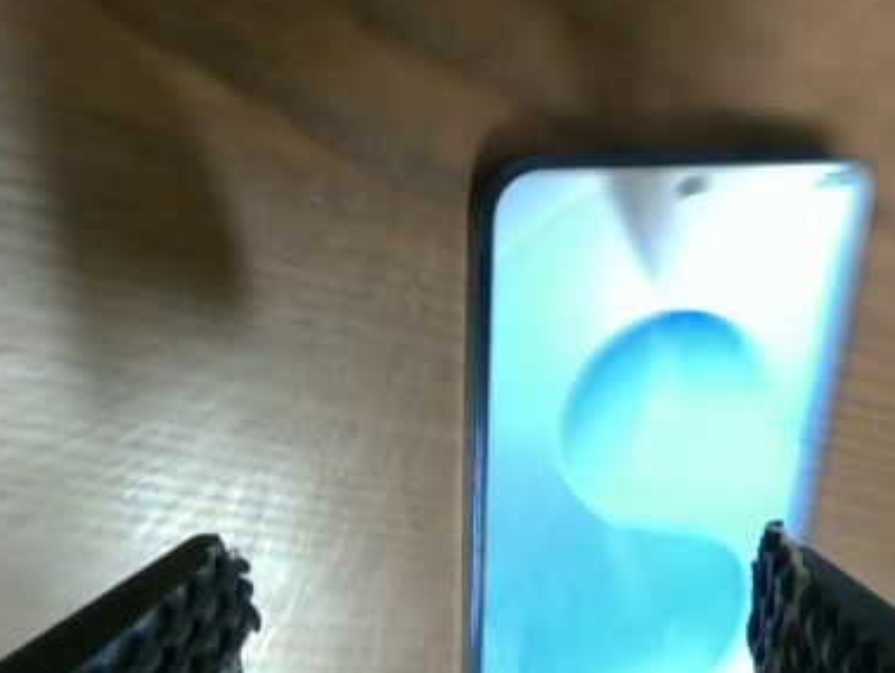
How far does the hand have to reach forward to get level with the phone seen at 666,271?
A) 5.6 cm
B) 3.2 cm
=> A
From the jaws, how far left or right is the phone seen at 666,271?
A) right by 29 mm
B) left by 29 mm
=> A
